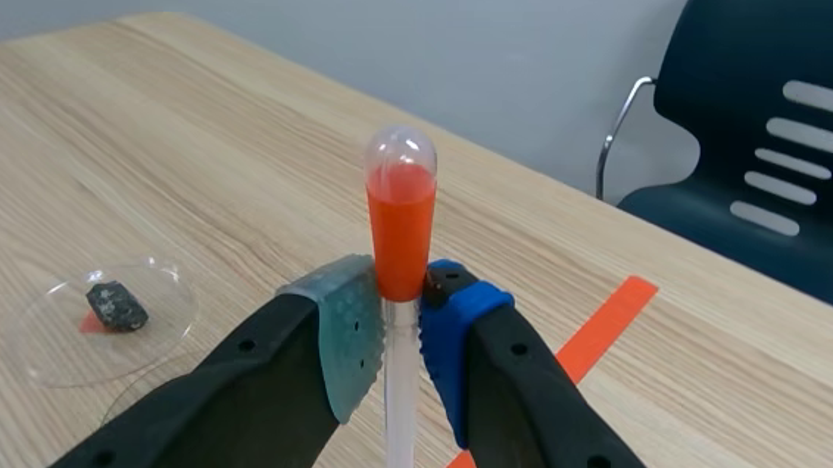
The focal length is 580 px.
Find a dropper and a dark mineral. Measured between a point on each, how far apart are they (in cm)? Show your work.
Dropper: at (402, 153), depth ≈ 8.0 cm
Dark mineral: at (117, 308), depth ≈ 30.1 cm
Offset across the image ≈ 17.5 cm
Depth offset = 30.1 - 8.0 = 22.1 cm
Total distance = sqrt(offset across the image^2 + depth offset^2) = sqrt(17.5^2 + 22.1^2) = 28.2 cm
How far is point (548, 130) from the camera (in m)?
1.028
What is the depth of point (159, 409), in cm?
6.1
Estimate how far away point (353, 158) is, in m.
0.458
